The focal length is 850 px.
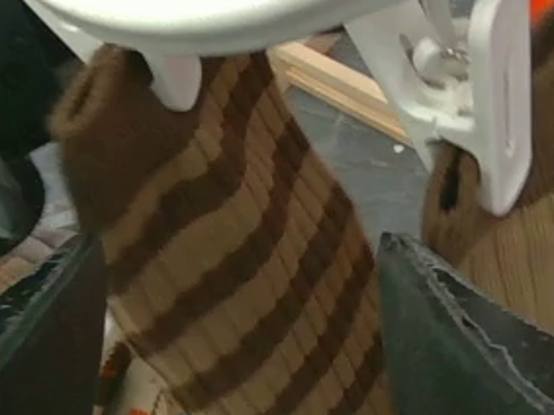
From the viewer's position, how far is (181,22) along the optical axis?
10.6 cm

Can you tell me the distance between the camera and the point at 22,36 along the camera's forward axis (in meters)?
0.200

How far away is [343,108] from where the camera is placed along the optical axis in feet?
2.031

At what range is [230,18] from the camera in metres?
0.104

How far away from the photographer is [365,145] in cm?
60.1

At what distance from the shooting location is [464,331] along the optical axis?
98 mm

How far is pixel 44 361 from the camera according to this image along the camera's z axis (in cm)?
9.5

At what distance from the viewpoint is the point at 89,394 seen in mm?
121

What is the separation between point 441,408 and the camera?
0.095 metres
